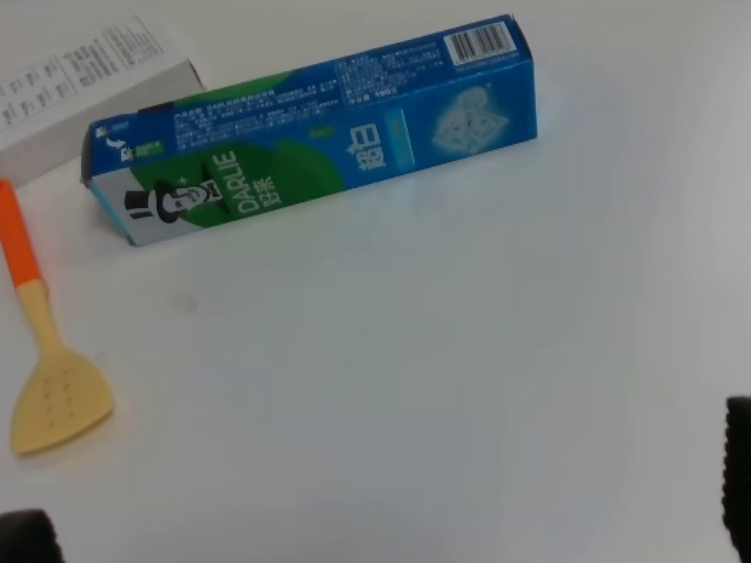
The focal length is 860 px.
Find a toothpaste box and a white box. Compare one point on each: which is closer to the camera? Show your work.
Toothpaste box: pixel (201, 161), depth ≈ 42.5 cm
White box: pixel (124, 69), depth ≈ 52.4 cm
Compare the depths: 42.5 < 52.4
Closer: toothpaste box
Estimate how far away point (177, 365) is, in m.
0.402
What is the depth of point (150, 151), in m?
0.420
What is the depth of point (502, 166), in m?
0.472
